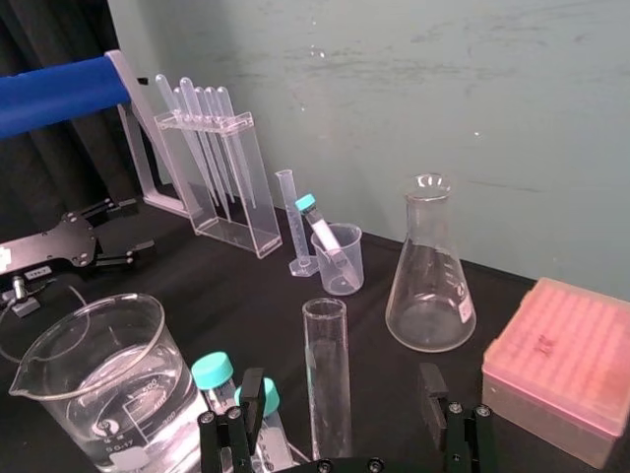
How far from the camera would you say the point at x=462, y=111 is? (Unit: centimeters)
Maybe 64.3 cm.
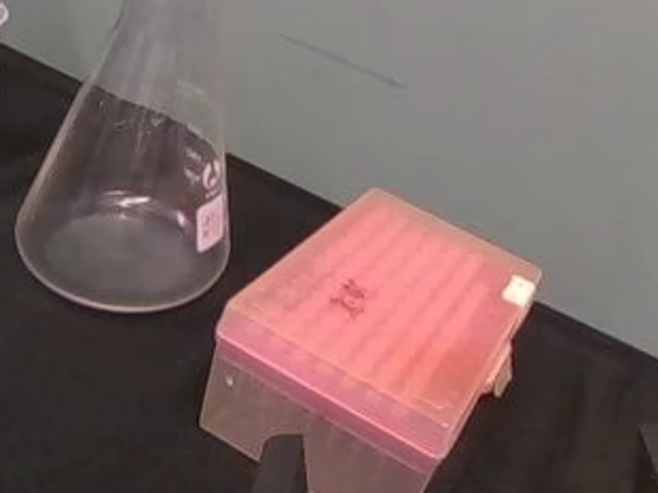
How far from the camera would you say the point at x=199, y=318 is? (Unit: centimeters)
Maybe 35.0 cm.
